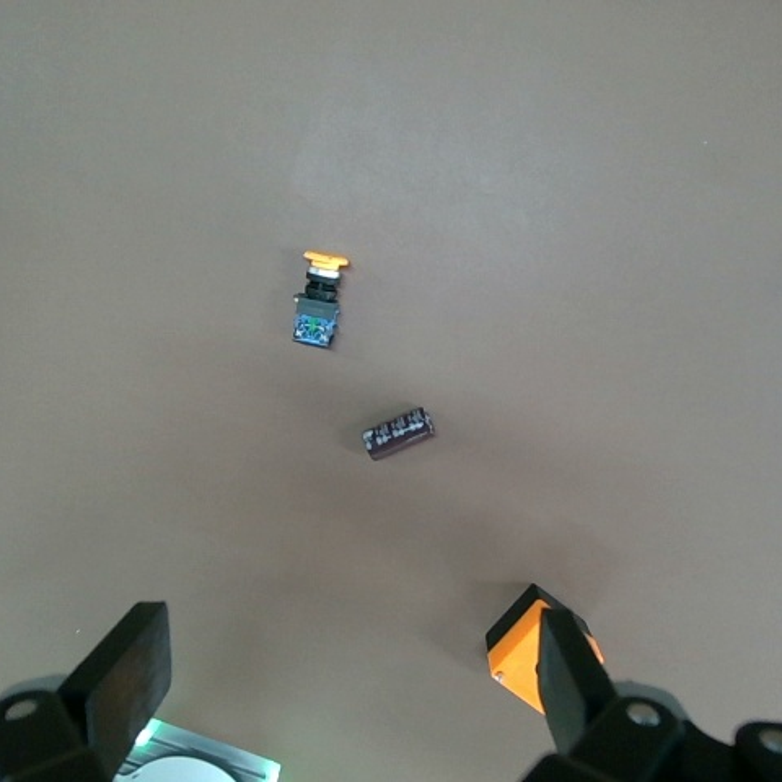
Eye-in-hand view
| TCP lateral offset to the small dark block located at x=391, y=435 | Right by 0.006 meters |
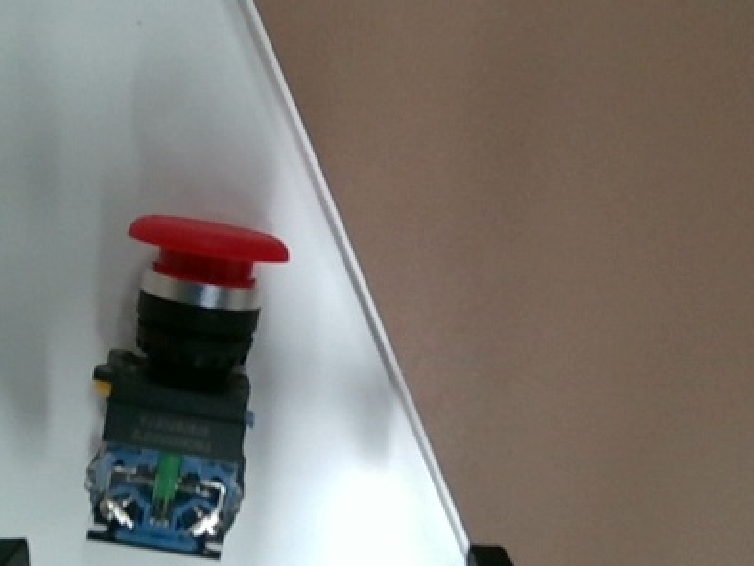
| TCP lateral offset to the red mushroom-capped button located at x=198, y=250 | Left by 0.013 meters |
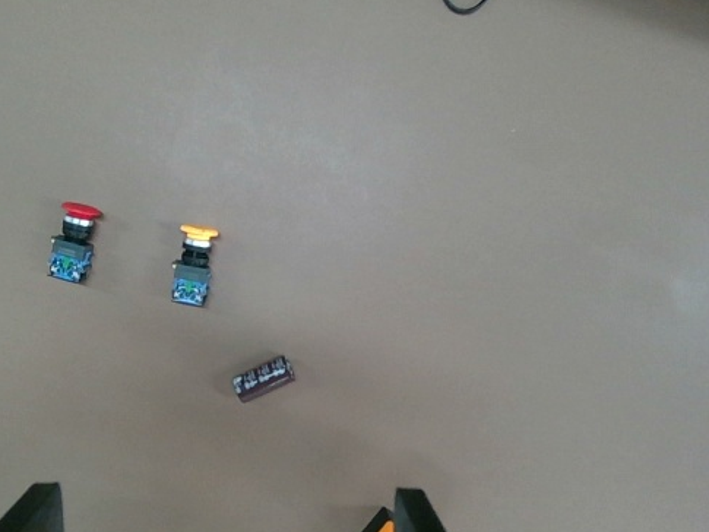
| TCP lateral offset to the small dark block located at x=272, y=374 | Right by 0.016 meters |
